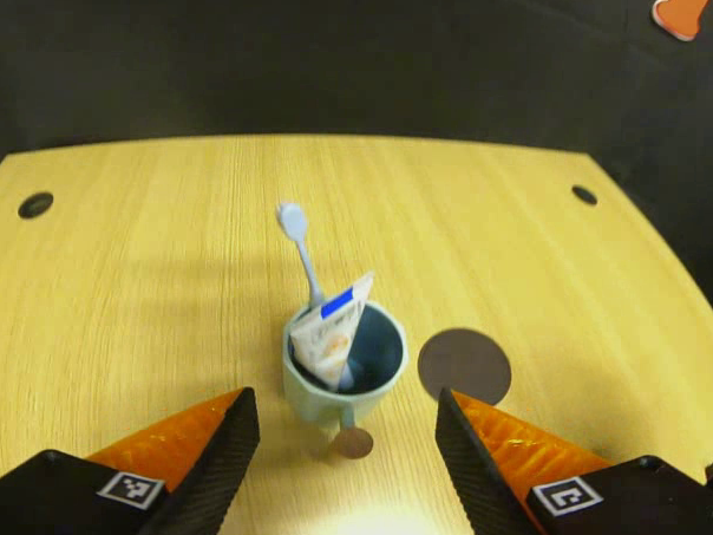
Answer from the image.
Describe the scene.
A pale cup stands on a light wooden table, holding a toothbrush-like stick and a white tube with a blue band. A dark round disc lies to its right and a smaller brown round piece is in front of it. Two black and orange gripper fingers with square markers reach in from the bottom, against a dark background.
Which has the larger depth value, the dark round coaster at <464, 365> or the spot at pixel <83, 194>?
The spot at pixel <83, 194>
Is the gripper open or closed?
Open.
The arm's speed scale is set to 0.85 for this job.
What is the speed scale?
The speed scale is set to 0.85.
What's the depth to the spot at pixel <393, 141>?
576mm
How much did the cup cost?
Can't tell from the photo.
